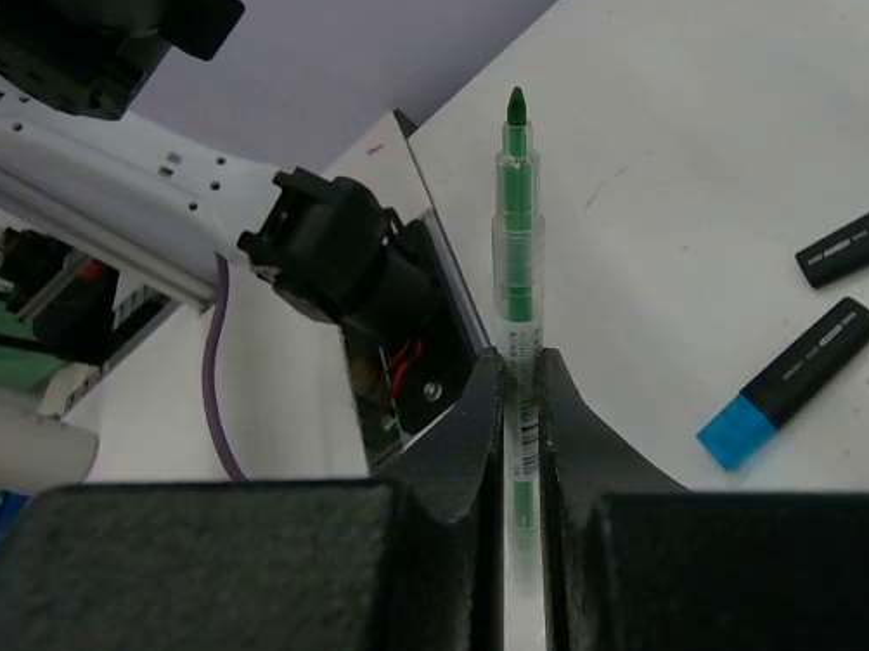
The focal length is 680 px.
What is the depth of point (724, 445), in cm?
33.2
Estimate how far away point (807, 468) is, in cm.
31.8
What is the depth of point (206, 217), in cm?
41.4
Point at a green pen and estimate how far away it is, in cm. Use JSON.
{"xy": [520, 224], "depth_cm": 12.6}
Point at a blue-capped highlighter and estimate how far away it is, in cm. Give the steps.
Location: (791, 380)
Edge pixels: (714, 456), (864, 306)
Size in the image = sqrt((864 - 714)^2 + (456 - 306)^2) = 212 px
Real size: about 10.3 cm
Depth = focal length * real size / size in the image = 680 * 10.3 / 212 = 33.0 cm
